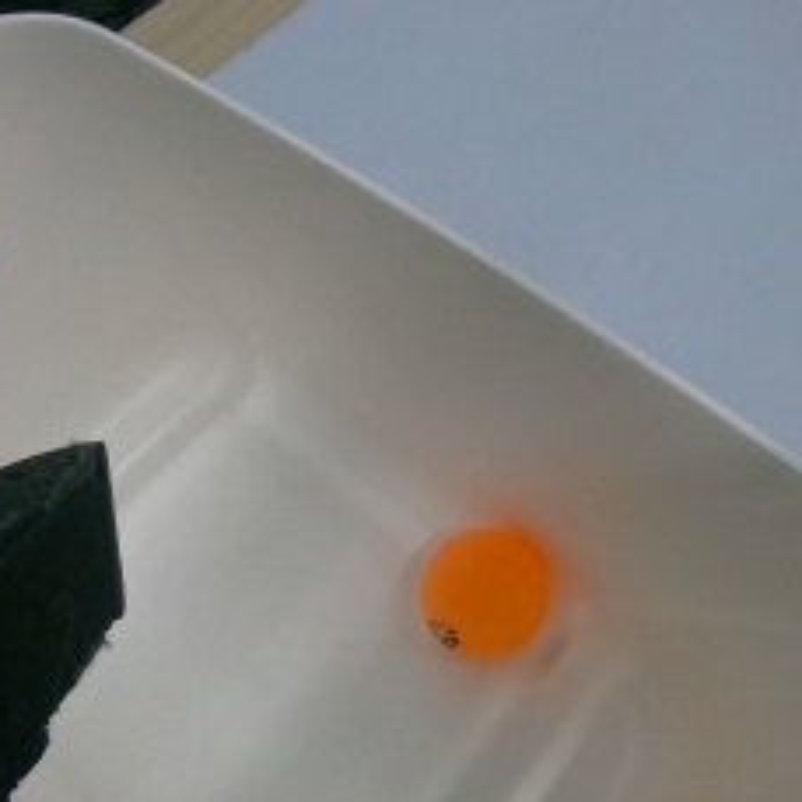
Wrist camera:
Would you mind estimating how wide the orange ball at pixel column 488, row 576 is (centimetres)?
Around 4.4cm, I'd say.
